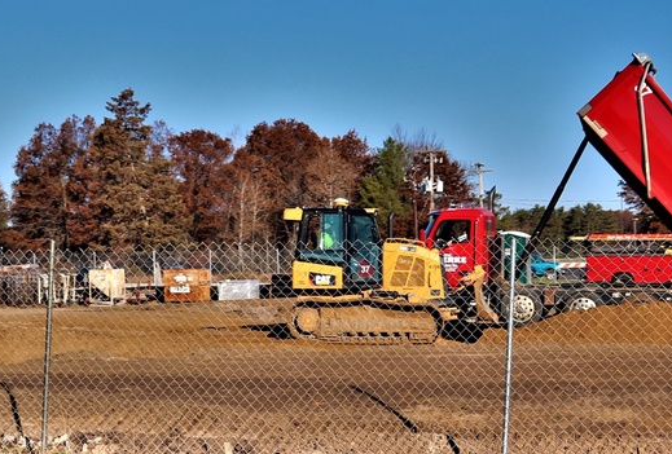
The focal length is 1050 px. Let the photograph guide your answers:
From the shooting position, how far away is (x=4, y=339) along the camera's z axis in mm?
21574

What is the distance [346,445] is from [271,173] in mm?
64887

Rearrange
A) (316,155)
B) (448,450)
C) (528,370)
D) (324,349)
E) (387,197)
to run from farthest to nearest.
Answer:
(316,155) > (387,197) > (324,349) > (528,370) > (448,450)

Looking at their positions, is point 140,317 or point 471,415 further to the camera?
point 140,317

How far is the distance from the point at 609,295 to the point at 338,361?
29.8ft

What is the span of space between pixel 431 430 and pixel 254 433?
1795 mm

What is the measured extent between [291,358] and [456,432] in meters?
6.51

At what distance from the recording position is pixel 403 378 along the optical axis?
46.4ft

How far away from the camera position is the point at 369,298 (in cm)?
1981

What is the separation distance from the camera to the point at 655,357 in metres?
15.4

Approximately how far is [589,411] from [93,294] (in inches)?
1098

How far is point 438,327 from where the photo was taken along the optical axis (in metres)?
19.6

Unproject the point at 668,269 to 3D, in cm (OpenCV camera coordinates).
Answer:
(851, 110, 2716)

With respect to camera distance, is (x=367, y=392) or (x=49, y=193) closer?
(x=367, y=392)

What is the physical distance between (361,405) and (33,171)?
208 feet

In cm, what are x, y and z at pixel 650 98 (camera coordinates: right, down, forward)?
(506, -206, 1712)

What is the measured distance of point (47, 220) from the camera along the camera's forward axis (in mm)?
66457

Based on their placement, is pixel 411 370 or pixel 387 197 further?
pixel 387 197

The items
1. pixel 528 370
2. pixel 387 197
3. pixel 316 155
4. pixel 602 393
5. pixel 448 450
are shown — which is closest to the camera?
pixel 448 450

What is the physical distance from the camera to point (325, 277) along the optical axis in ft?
66.1

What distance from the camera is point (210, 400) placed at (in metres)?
12.5

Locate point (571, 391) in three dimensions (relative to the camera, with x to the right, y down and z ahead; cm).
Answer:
(285, 200, 1277)

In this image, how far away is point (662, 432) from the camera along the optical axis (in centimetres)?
1035
